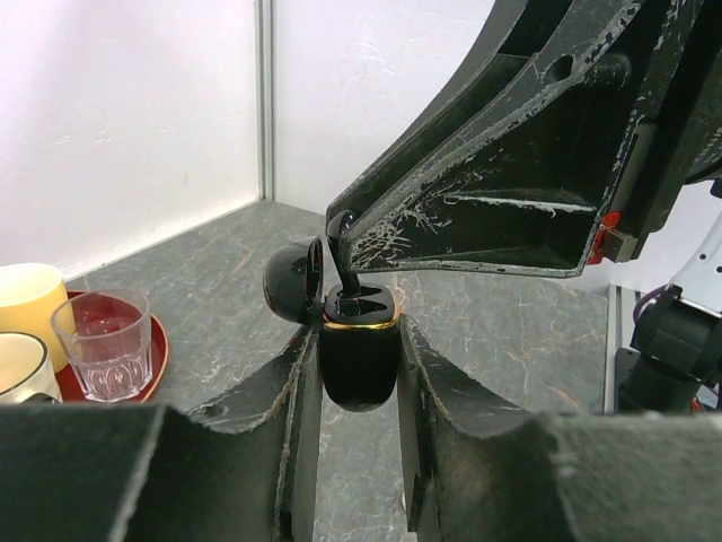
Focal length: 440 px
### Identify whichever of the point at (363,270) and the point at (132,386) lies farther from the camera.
the point at (132,386)

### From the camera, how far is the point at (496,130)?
about 12.3 cm

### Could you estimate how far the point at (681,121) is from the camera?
about 12.4 cm

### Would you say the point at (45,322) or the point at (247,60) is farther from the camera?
the point at (247,60)

